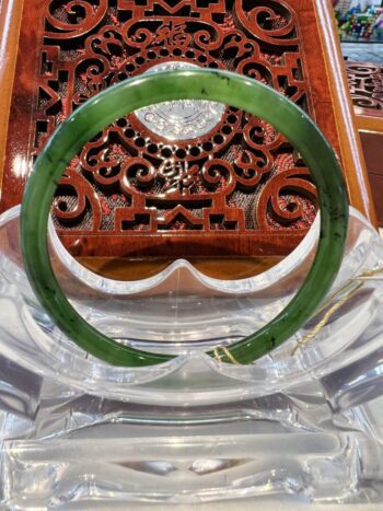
Measured point to point, the green jade bangle seen at (170, 92) and the spot at pixel (72, 427) are 0.082 m apart.
Measured point to point, the spot at pixel (313, 395) and the spot at pixel (92, 411) are 0.055 m apart.
The depth of the green jade bangle seen at (170, 92) is 0.194 m.
The spot at pixel (313, 395) has a depth from the camera of 0.218 m.
The spot at pixel (92, 411) has a depth from the camera of 0.211 m.
The spot at pixel (72, 427) lies at roughly 0.208 m from the camera.
In this image, the depth of the spot at pixel (101, 116) is roughly 0.193 m.
